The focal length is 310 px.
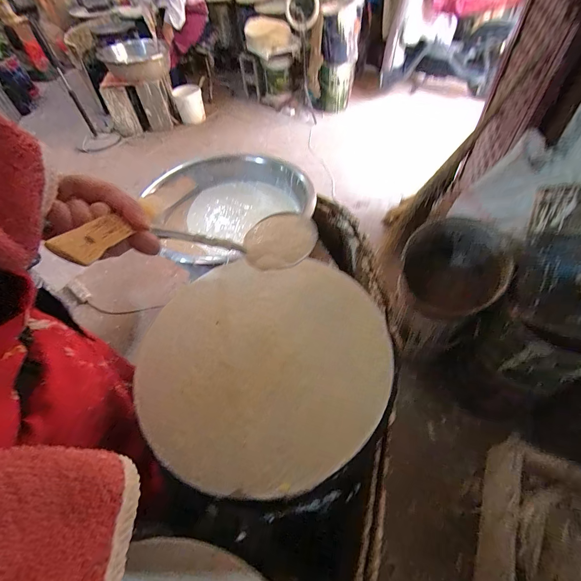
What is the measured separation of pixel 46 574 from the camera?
147mm

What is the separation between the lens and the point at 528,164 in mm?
1093

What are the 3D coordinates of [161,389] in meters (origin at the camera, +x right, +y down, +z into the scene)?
(-0.186, 0.143, 0.444)

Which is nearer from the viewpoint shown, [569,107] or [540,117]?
[569,107]

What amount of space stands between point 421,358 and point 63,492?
127.3cm

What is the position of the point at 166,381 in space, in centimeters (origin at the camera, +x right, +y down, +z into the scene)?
(-18.1, 13.3, 45.0)

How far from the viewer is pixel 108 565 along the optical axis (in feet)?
0.548

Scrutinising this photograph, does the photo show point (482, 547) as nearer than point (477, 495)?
Yes

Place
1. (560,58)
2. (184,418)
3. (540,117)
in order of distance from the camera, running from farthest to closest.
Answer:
(540,117), (560,58), (184,418)

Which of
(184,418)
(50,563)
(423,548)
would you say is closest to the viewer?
(50,563)

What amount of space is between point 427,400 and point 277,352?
1.065 m

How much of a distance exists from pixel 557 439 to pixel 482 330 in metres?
0.456

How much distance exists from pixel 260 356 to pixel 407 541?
99.1cm

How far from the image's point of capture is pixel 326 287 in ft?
1.722

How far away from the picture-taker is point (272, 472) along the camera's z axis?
1.205ft

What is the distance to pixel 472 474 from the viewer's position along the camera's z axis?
1.079 m

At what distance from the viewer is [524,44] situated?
4.464 ft

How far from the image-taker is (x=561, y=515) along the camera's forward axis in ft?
2.778

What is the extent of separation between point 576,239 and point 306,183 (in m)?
0.686

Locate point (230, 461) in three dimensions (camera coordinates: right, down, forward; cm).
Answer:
(-7.4, 21.0, 37.7)

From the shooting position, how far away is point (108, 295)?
1647 millimetres

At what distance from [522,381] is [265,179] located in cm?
104.7

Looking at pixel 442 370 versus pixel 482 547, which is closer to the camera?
pixel 482 547
